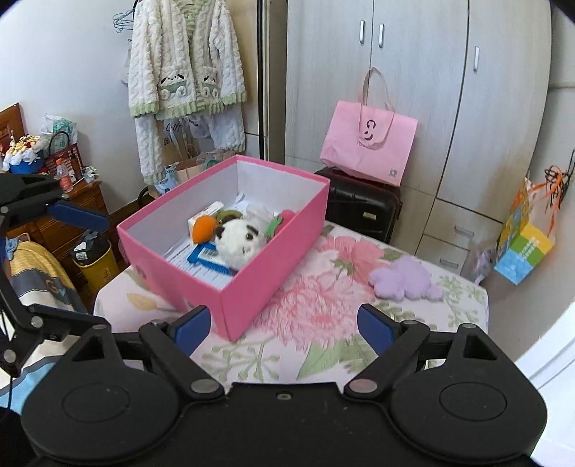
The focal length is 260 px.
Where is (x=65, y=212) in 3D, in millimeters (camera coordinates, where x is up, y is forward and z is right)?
(30, 160, -174)

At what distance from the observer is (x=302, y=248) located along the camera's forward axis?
43.5cm

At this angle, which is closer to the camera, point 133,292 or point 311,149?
point 133,292

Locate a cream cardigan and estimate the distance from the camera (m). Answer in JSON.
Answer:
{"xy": [183, 79], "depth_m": 0.906}

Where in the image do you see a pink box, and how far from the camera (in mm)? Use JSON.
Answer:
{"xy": [273, 266], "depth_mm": 347}

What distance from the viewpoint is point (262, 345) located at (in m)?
0.329

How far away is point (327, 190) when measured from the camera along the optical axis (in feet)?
1.452

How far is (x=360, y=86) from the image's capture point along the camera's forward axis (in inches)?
33.78

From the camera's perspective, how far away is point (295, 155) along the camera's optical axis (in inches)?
46.63

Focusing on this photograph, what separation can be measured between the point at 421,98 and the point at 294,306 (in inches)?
34.93

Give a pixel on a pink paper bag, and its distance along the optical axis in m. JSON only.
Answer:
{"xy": [366, 144], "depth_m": 0.874}

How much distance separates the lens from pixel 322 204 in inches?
17.69

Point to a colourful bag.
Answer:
[523,244]

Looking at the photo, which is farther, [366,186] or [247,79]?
[247,79]

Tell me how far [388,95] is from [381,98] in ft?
0.112

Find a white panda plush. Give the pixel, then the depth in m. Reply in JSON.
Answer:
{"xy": [239, 241], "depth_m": 0.357}

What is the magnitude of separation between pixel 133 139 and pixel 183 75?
773mm

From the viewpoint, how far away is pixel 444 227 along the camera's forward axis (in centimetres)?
101.5

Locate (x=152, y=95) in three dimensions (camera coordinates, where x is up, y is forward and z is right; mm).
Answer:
(615, 851, -525)

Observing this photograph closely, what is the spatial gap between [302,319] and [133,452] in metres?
0.339

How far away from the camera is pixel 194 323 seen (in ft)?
0.369

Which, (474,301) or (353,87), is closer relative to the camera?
(474,301)

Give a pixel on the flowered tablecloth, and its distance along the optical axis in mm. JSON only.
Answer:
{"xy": [323, 316], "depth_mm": 367}
